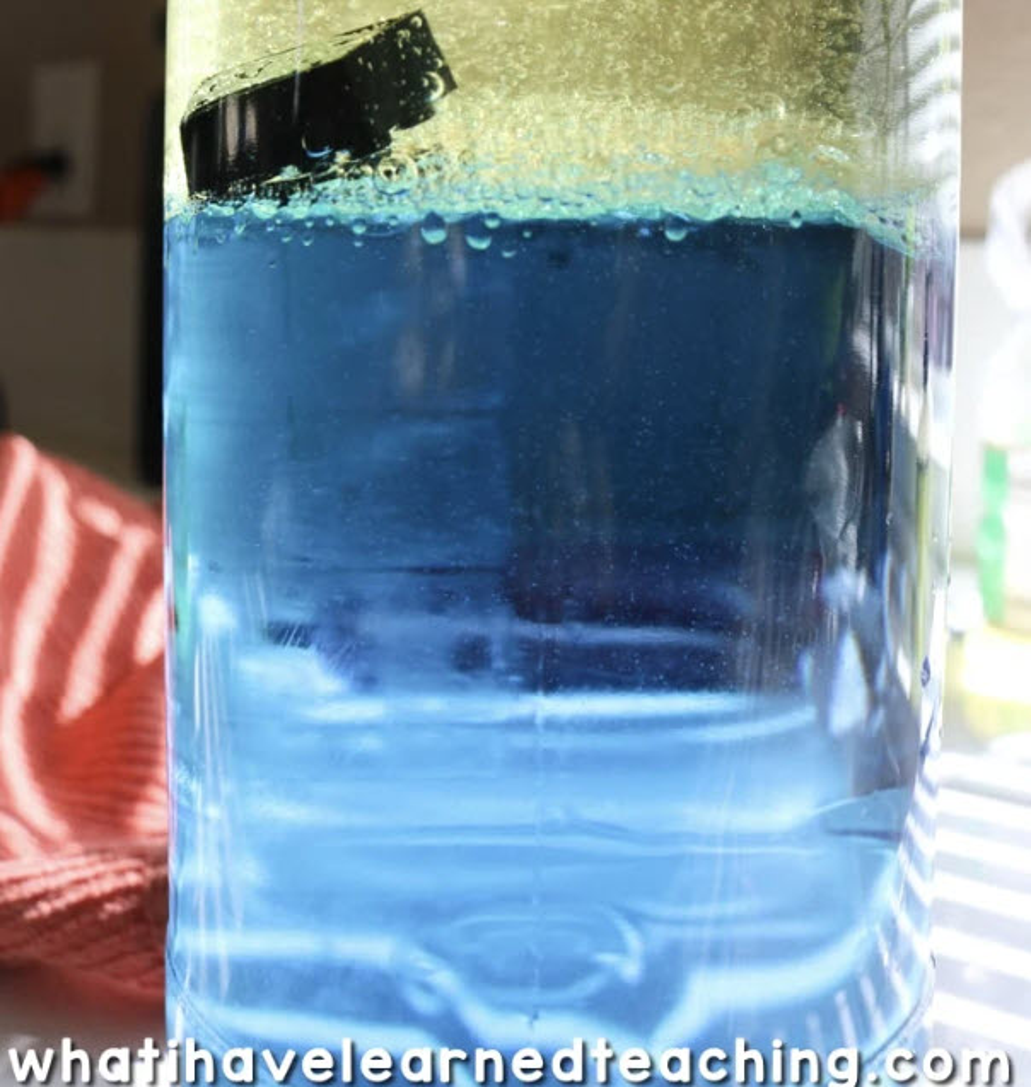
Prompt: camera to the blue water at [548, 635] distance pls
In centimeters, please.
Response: ~29.1 cm

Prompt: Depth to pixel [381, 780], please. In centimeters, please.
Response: ~29.4 cm

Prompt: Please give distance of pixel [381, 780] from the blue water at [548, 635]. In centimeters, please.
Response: ~2.8 cm

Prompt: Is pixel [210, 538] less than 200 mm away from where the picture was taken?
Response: no

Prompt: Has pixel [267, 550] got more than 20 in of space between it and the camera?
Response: no

